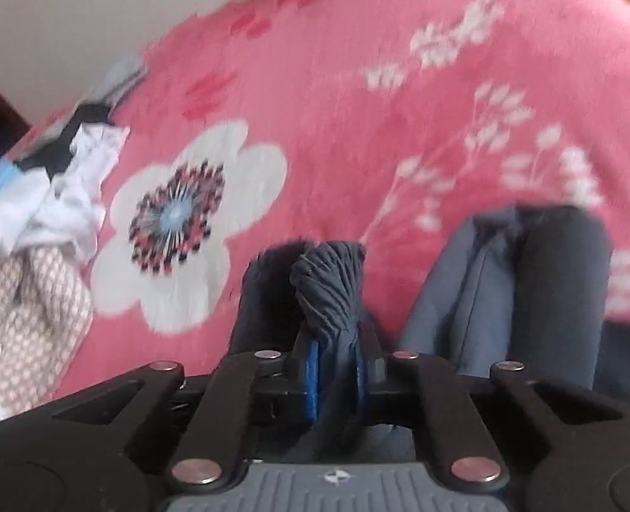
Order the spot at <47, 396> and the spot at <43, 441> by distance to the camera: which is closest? Measured from the camera, the closer of the spot at <47, 396> and the spot at <43, 441> is the spot at <43, 441>.
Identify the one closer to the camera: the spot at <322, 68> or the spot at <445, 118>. Comparing how far the spot at <322, 68> and the spot at <445, 118> are from the camera, the nearer is the spot at <445, 118>.
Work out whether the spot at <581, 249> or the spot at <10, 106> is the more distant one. From the camera's viewpoint, the farther of the spot at <581, 249> and the spot at <10, 106> is the spot at <10, 106>.
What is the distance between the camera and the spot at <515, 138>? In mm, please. In camera coordinates, the spot at <515, 138> has a depth of 290 mm.
